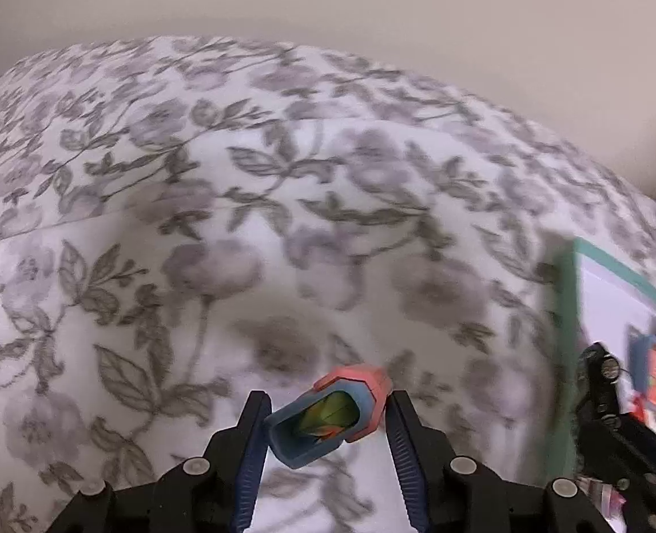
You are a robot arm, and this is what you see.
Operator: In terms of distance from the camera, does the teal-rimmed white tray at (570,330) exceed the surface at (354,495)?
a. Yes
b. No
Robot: a. Yes
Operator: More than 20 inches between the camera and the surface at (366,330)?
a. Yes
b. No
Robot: b. No
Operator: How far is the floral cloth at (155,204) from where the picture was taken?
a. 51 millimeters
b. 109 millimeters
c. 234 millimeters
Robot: c. 234 millimeters
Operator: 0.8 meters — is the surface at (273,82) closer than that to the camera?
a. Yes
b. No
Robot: a. Yes
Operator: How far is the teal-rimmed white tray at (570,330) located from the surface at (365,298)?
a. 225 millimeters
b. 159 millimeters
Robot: b. 159 millimeters
